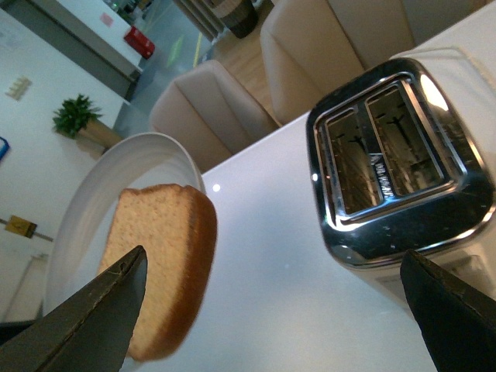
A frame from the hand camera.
Input: Across the image, toward the toaster @ (398, 177), which way does the bread @ (167, 263) need to go? Left or right? Format: JSON
Output: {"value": "right"}
Input: Based on this camera view, which vertical direction (up or down) moves the gripper toward the bread @ (167, 263)? Format: JSON
Output: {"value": "down"}
Input: Tell me whether the bread @ (167, 263) needs to go down or up in the image to reach the toaster @ (398, 177). Format: JSON
Output: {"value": "up"}
Input: Camera-relative depth: does the bread @ (167, 263) move closer or farther to get to the toaster @ (398, 177)? Format: JSON
Output: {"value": "farther"}
